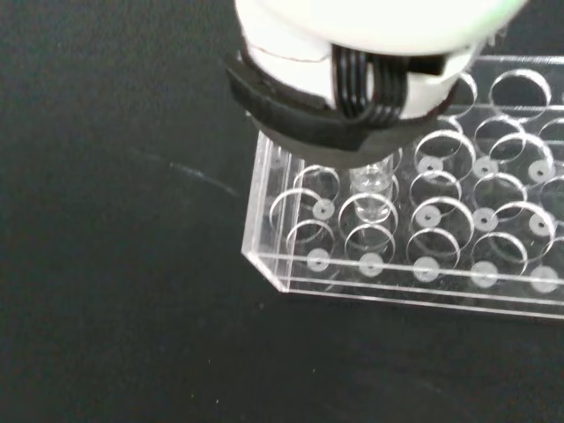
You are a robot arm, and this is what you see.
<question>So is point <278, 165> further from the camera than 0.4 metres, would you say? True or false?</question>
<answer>false</answer>
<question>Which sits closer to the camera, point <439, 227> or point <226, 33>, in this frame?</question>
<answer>Point <439, 227>, by the look of it.</answer>
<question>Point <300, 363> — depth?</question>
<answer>0.236 metres.</answer>
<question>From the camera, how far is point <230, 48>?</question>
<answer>It's roughly 0.294 metres from the lens.</answer>
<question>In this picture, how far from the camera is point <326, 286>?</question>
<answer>Its depth is about 0.243 metres.</answer>
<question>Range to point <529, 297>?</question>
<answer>Estimated at 0.228 metres.</answer>
